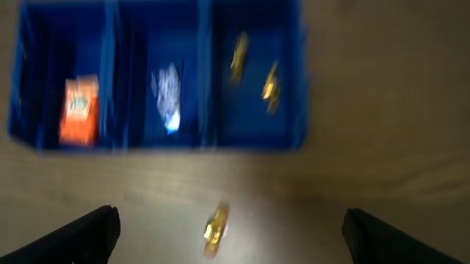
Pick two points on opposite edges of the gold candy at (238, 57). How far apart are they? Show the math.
Physical size ≈ 6.7 cm
Edges: (233, 82), (244, 31)
Size in pixels = √((244 - 233)² + (82 - 31)²) = 52 px
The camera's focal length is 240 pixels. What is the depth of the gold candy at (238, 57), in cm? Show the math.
Depth = focal length · physical size / size in pixels = 240 · 6.7 / 52 = 30.9 cm
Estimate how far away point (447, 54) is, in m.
0.31
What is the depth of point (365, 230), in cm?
8.5
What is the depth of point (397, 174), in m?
0.29
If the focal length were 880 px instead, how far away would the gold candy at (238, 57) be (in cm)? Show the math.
Depth = focal length · physical size / size in pixels = 880 · 6.7 / 52 = 113.4 cm
